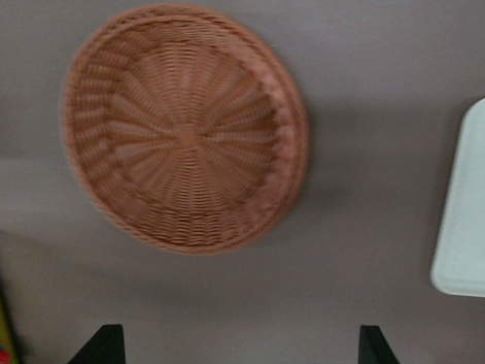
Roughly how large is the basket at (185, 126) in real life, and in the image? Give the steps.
True size ≈ 29.1 cm
Edges: (92, 36), (277, 221)
Size in pixels = √((277 - 92)² + (221 - 36)²) = 262 px
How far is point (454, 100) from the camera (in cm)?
46.1
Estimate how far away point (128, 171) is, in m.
0.531
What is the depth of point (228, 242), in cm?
50.7
